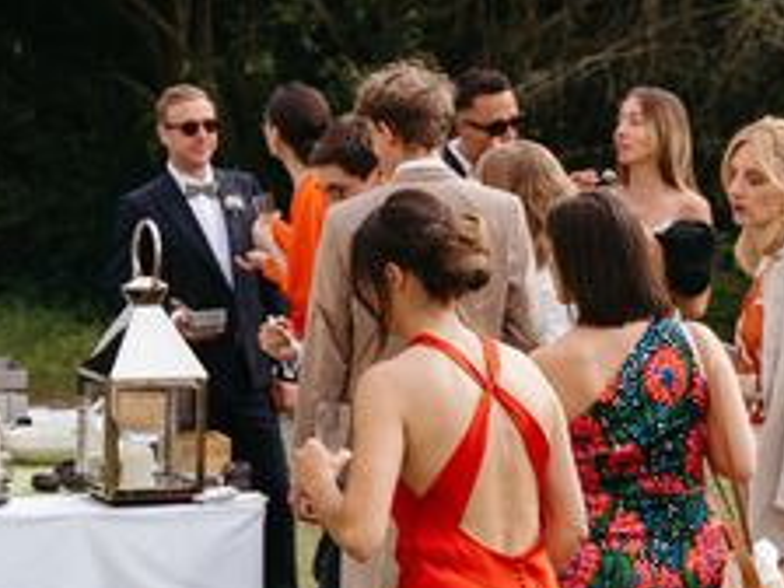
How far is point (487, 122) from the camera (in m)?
8.66
